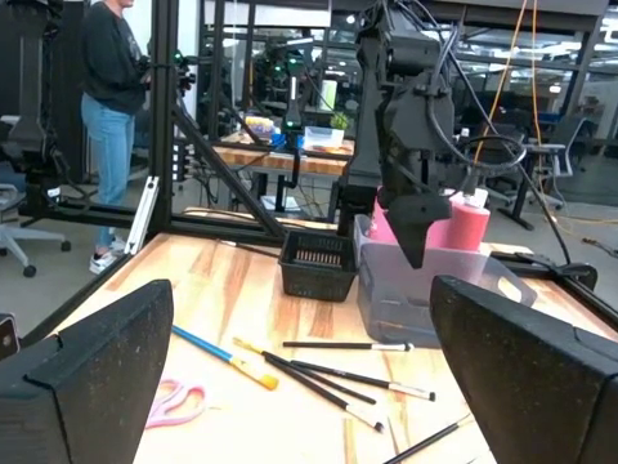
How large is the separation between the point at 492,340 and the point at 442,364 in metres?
0.44

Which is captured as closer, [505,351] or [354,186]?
[505,351]

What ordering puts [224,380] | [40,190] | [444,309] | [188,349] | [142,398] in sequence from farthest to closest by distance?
[40,190], [188,349], [224,380], [444,309], [142,398]

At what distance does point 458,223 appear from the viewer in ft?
2.11

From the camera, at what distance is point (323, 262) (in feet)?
2.38

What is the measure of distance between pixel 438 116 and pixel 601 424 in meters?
0.41

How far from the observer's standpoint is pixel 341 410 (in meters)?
0.40

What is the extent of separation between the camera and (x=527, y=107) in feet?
14.21

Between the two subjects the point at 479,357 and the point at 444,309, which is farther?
the point at 444,309

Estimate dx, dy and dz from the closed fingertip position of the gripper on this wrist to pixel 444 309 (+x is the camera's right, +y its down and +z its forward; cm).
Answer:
(3.5, 0.2, 0.6)

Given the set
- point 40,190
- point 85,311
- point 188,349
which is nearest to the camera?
point 188,349

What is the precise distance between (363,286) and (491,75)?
4.42 meters

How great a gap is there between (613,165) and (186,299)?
5365mm

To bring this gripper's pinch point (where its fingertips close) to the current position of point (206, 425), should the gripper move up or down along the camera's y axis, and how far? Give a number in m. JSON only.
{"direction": "down", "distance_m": 0.149}

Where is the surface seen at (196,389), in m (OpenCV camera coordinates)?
(-0.108, 0.151, 0.394)

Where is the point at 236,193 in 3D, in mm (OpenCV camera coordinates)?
(-132, -68, 752)

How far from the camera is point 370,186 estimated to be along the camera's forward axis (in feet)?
2.38

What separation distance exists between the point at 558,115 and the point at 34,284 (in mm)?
4748

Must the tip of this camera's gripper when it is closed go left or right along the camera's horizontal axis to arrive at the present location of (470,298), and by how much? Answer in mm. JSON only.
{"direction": "right", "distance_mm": 36}

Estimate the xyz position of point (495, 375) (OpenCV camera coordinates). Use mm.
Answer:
(39, 30, 91)

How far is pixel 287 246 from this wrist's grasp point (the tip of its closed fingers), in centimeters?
56.9

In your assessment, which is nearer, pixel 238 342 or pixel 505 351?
pixel 505 351

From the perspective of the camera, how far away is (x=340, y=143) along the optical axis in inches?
77.30

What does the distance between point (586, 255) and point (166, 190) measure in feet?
12.80

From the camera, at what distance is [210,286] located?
1.957 ft

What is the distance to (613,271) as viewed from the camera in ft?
11.12

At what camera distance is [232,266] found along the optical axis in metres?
0.68
